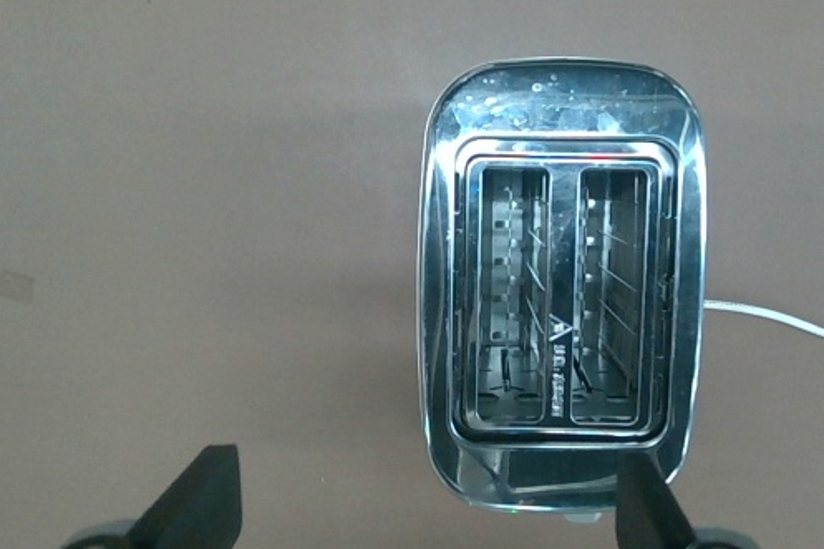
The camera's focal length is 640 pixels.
Query: The distance from the gripper fingertips to the toaster is what?
a) 9.7 cm
b) 19.6 cm
Result: b) 19.6 cm
